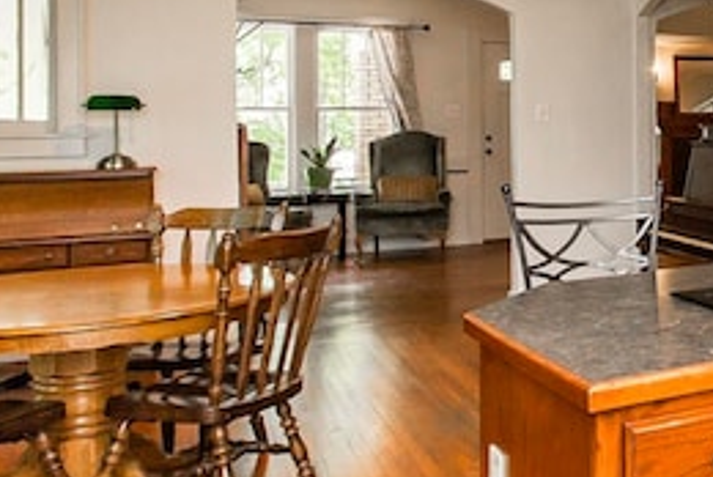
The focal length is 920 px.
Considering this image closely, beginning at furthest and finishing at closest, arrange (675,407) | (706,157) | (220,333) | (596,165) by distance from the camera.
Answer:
(596,165) > (706,157) > (220,333) > (675,407)

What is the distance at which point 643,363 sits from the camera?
1.35m

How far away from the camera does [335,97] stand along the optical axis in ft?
32.0

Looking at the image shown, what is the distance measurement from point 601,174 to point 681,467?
5546 millimetres

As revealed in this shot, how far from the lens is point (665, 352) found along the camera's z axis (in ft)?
4.63

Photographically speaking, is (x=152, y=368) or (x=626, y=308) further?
(x=152, y=368)

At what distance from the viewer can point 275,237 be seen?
274 cm

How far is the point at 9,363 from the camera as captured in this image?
4161 millimetres

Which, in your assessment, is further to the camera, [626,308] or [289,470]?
[289,470]

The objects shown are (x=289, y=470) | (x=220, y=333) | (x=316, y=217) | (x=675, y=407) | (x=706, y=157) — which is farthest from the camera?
(x=316, y=217)

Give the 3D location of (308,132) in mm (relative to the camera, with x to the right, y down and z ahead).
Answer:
(-437, -1072, 9686)

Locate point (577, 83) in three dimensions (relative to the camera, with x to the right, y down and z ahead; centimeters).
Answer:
(160, -113, 652)

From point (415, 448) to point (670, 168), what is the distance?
6.48m

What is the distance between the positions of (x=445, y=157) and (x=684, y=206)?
502 centimetres

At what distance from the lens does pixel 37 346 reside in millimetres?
2637

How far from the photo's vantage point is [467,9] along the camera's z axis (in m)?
9.82

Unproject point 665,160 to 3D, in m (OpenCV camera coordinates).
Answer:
(3.24, -0.83, 9.31)

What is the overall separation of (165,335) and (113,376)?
1.61 ft

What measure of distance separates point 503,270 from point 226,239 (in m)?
5.34

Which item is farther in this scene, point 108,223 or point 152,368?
point 108,223

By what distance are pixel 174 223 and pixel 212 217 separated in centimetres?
18

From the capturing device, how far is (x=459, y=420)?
12.8ft

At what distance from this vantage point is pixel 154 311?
282 centimetres
